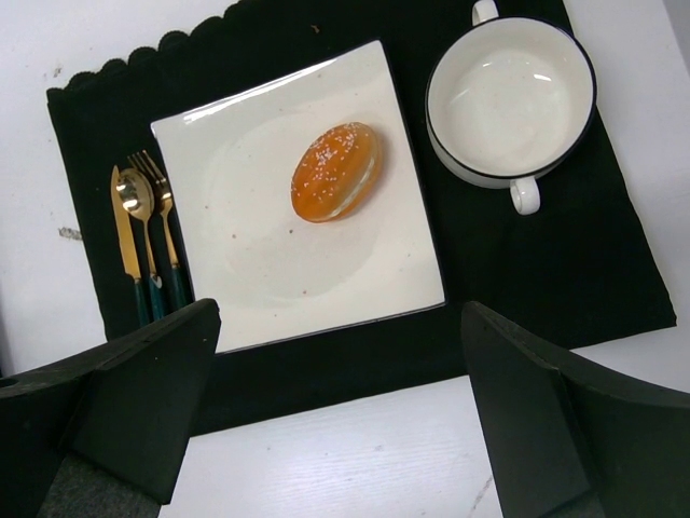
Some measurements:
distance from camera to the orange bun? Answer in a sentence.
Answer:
The orange bun has a depth from the camera of 0.303 meters.
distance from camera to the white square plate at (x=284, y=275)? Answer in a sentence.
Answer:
The white square plate has a depth from the camera of 0.355 meters.
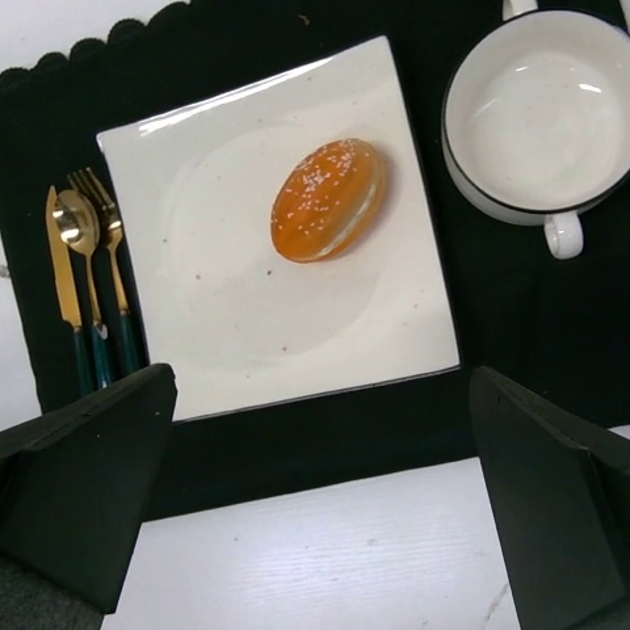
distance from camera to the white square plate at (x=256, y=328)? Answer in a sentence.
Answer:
The white square plate has a depth from the camera of 0.350 meters.
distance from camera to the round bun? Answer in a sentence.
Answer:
The round bun has a depth from the camera of 0.295 meters.
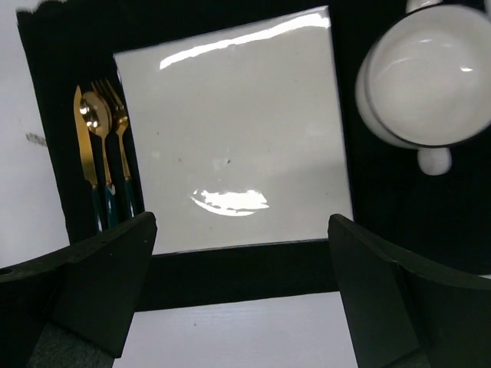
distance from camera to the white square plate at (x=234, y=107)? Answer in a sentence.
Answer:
The white square plate at (x=234, y=107) has a depth from the camera of 0.300 meters.
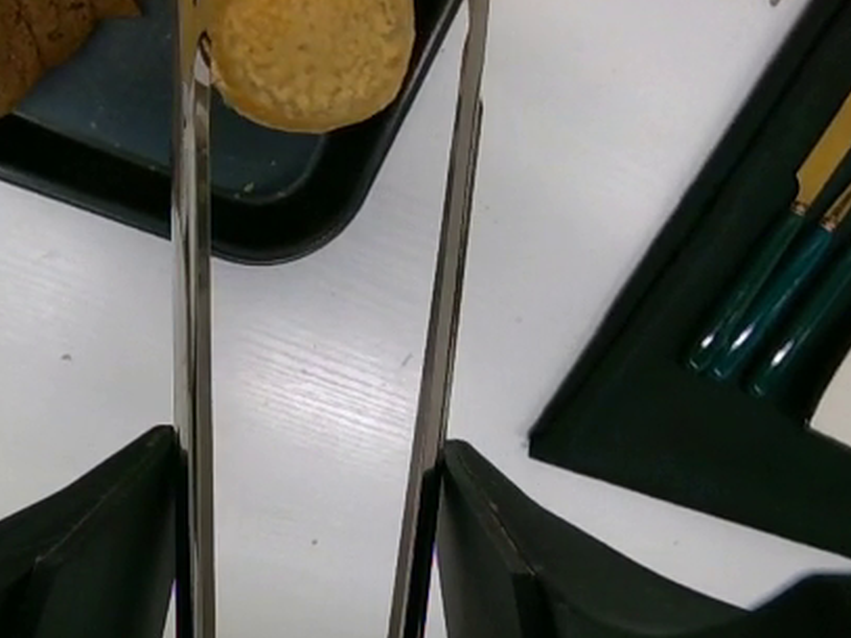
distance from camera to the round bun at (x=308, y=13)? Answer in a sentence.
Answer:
The round bun at (x=308, y=13) has a depth from the camera of 0.241 meters.
